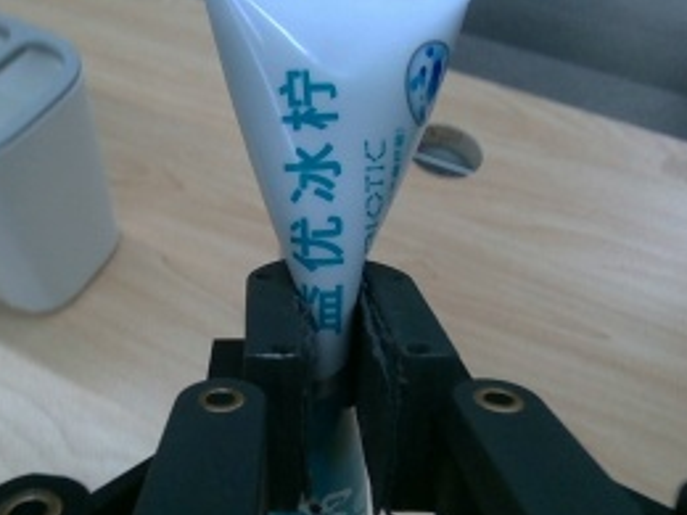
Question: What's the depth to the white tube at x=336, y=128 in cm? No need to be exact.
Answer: about 8 centimetres

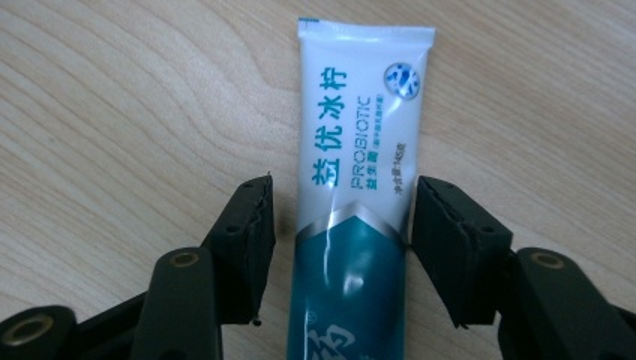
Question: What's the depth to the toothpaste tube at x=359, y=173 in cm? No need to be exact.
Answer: about 10 centimetres

